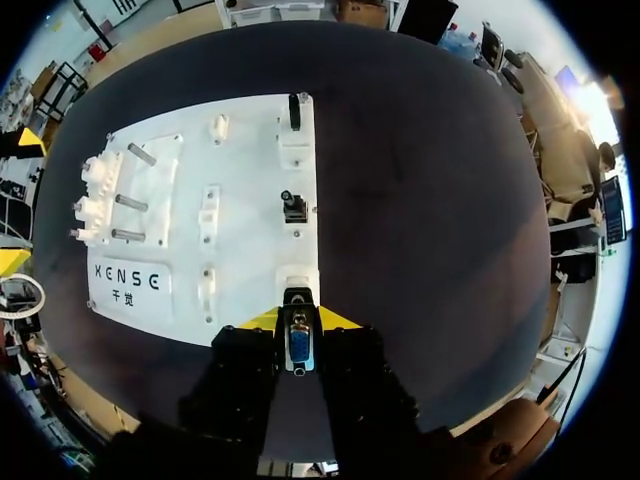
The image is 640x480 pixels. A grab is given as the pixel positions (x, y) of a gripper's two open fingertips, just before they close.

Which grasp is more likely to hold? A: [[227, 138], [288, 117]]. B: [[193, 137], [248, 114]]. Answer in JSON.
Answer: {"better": "B", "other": "misses"}

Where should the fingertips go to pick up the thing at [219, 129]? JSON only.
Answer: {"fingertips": [[206, 130], [235, 126]]}

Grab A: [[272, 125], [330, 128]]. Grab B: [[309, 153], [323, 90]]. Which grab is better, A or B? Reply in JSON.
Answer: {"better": "A", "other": "slips"}

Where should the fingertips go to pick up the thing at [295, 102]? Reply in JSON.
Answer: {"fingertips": [[267, 124], [336, 128]]}

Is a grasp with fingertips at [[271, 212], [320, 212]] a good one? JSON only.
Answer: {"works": true}

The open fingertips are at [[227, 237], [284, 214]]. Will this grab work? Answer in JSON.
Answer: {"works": false, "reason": "finger_hits_object"}

